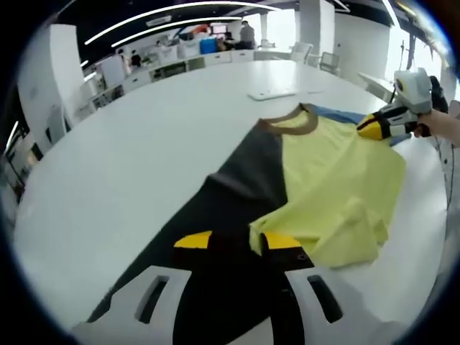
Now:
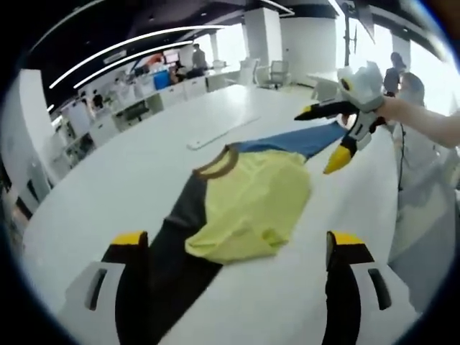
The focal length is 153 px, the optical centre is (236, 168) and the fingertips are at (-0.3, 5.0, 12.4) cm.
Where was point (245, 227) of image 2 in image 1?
[358, 211]
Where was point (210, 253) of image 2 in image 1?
[310, 252]
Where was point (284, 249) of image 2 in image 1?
[383, 251]
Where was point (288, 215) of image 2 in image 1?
[386, 203]
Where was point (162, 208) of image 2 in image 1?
[210, 162]
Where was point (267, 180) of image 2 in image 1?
[362, 154]
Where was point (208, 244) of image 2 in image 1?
[301, 237]
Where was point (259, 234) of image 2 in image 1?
[372, 226]
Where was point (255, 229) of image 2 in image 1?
[369, 218]
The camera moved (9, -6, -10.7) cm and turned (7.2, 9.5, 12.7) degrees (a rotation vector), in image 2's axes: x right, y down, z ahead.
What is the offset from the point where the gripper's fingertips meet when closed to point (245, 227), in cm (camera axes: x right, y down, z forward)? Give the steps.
In image 1: (358, 211)
Lens distortion: too large to triangulate
Depth by eye ~ 22.7 cm
Right of the camera ~ 1.5 cm
Down from the camera ~ 9.1 cm
Offset = (right, down, depth) - fingertips = (1.5, 9.1, 22.7) - (-0.3, 5.0, 12.4) = (1.8, 4.1, 10.3) cm
Would the fingertips close on that exact spot? no
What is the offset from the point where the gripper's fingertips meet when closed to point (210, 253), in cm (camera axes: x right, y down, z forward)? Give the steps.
In image 1: (310, 252)
Lens distortion: too large to triangulate
Depth by eye ~ 19.6 cm
Right of the camera ~ -3.7 cm
Down from the camera ~ 12.3 cm
Offset = (right, down, depth) - fingertips = (-3.7, 12.3, 19.6) - (-0.3, 5.0, 12.4) = (-3.4, 7.3, 7.2) cm
Would the fingertips close on that exact spot? no
